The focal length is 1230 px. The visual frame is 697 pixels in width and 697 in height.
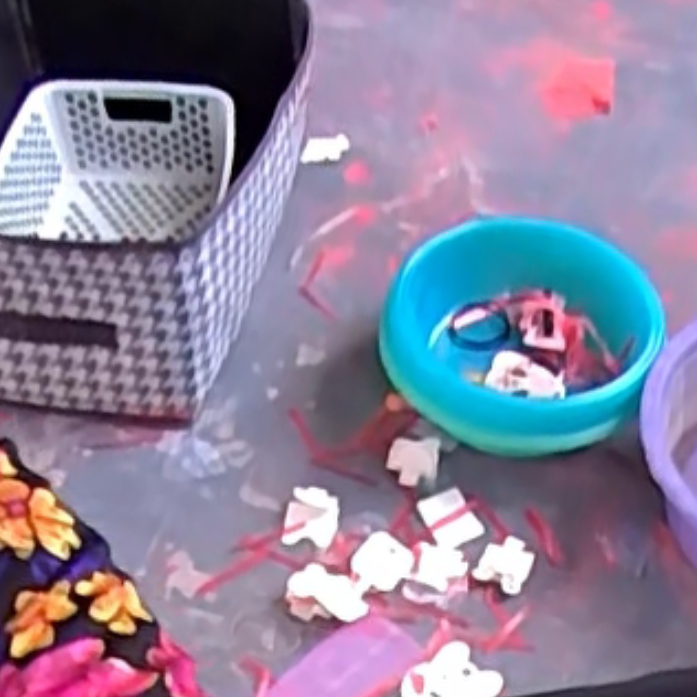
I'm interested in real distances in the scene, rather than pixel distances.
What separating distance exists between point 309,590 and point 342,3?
0.965 metres

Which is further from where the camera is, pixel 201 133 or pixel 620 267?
pixel 201 133

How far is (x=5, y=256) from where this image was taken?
1.012 meters

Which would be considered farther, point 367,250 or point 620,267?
point 367,250

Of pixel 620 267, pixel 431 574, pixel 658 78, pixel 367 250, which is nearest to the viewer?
pixel 431 574

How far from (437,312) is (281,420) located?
0.176 meters

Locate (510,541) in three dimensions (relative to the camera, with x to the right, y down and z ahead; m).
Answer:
(0.131, 0.156, 0.981)

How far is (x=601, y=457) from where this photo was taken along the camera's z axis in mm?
1029

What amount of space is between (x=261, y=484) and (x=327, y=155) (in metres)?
0.509

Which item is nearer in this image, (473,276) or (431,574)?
(431,574)

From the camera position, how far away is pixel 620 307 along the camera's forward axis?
1.054 m

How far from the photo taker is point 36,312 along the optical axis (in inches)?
41.55

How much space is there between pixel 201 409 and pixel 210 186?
0.338 m

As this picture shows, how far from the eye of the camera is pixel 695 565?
35.84 inches

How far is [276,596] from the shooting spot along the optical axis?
942mm

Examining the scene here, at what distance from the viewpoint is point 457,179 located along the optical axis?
133.8 cm

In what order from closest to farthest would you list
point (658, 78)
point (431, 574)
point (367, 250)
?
point (431, 574), point (367, 250), point (658, 78)

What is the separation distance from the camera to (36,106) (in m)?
1.338

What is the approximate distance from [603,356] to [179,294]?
1.188 feet

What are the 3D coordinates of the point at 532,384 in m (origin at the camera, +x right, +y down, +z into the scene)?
(0.160, 0.031, 1.059)

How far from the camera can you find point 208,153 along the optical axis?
52.36 inches

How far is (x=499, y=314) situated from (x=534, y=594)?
0.279 metres

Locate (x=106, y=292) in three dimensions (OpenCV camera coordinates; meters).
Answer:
(-0.189, -0.042, 1.016)
